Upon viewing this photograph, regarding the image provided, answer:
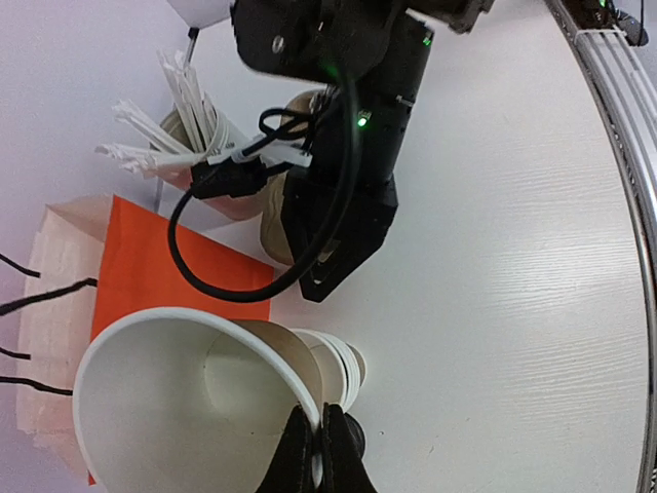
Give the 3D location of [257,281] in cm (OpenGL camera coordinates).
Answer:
(-7.3, -4.9, -41.0)

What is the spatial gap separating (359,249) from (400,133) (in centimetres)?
7.7

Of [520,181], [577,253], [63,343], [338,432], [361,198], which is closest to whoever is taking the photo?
[338,432]

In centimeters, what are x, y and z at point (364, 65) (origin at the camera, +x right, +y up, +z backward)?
(2.0, 7.7, -13.9)

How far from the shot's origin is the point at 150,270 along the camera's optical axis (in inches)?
9.71

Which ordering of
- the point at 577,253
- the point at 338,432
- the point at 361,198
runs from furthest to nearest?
1. the point at 577,253
2. the point at 361,198
3. the point at 338,432

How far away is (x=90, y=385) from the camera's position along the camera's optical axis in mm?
93

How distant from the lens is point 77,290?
10.73 inches

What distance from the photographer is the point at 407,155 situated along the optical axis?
17.08 inches

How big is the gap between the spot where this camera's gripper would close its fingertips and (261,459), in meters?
0.068

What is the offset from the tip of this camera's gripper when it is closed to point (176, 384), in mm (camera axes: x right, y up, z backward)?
(-63, -11, -45)

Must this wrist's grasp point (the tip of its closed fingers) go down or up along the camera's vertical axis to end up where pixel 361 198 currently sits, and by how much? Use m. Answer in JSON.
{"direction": "up", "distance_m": 0.076}

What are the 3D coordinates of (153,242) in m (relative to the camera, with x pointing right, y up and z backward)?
(-0.128, -0.002, -0.252)

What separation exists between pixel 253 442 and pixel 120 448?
66mm

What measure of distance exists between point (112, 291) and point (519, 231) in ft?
1.337

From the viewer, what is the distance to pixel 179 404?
137 mm

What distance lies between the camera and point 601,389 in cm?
28.1

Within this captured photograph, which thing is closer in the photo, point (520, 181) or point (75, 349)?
point (75, 349)

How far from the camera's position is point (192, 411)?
143 millimetres

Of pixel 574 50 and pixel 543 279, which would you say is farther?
pixel 574 50

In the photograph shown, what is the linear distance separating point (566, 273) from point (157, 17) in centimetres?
85.8

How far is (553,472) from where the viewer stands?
0.274 meters

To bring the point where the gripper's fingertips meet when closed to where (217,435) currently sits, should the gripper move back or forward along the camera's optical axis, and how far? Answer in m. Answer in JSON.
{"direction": "forward", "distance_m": 0.049}

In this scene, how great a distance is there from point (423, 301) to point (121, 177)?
1.640ft

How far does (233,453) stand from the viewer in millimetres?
136

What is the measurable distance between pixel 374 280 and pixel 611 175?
34.3cm
